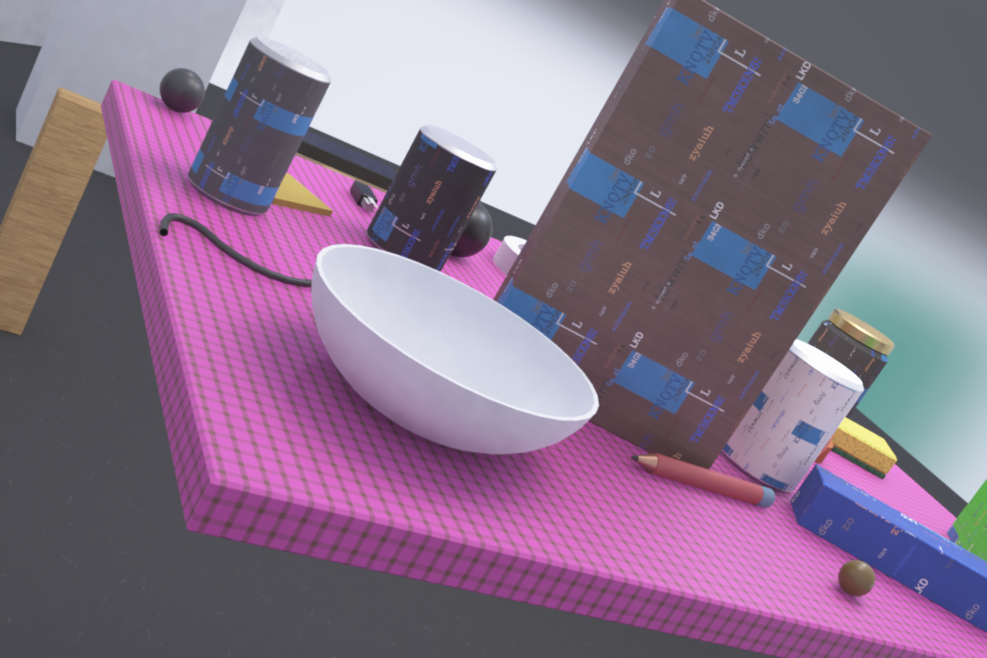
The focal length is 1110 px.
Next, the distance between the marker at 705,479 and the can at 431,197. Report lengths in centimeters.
32.0 cm
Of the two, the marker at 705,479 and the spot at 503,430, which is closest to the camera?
the spot at 503,430
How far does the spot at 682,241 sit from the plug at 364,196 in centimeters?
36.8 cm
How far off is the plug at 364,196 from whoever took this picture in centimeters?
104.6 cm
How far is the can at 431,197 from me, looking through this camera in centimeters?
92.3 cm
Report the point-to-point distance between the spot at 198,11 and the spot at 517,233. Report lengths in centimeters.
276.8 cm
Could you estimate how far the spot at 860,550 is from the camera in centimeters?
86.7 cm
